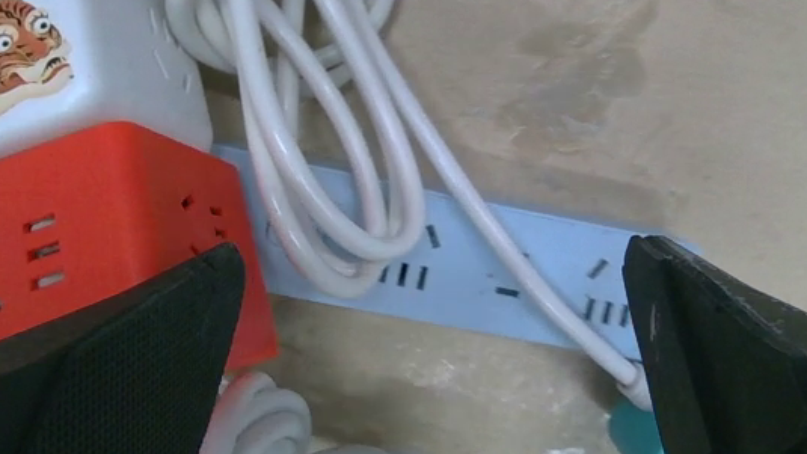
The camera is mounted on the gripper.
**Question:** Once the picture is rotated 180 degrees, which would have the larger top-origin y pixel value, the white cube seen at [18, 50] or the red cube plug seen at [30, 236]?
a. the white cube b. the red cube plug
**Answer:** a

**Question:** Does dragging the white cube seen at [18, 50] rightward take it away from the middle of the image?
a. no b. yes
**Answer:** a

